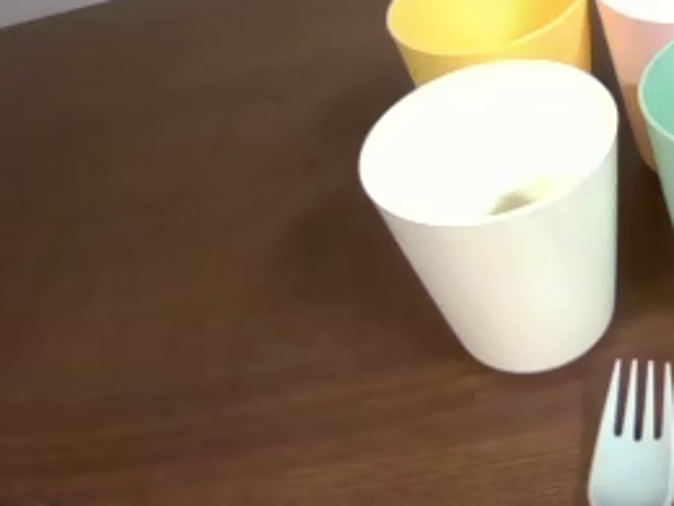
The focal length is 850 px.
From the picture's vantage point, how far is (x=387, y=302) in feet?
1.090

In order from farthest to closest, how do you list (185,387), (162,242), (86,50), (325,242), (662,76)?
(86,50)
(162,242)
(325,242)
(185,387)
(662,76)

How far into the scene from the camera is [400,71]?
1.486 ft

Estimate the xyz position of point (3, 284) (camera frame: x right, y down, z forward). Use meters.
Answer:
(-0.154, 0.015, 0.435)

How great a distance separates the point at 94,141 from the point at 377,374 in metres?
0.272

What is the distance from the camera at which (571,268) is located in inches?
9.41

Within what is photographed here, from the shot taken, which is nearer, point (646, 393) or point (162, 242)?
point (646, 393)

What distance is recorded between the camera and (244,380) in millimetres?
330

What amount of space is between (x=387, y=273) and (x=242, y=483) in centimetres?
9.9

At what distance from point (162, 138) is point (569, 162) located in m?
0.271

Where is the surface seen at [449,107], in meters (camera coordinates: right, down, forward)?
(0.037, -0.047, 0.273)

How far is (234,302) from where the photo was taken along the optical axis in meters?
0.365

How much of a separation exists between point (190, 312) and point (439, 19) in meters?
0.159

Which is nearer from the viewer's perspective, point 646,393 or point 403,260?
point 646,393

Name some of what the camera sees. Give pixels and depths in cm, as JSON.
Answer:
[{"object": "cups", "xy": [563, 234], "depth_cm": 22.8}]

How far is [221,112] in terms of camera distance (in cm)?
48.3

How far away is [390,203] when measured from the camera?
25.1 cm

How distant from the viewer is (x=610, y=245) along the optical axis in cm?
24.8
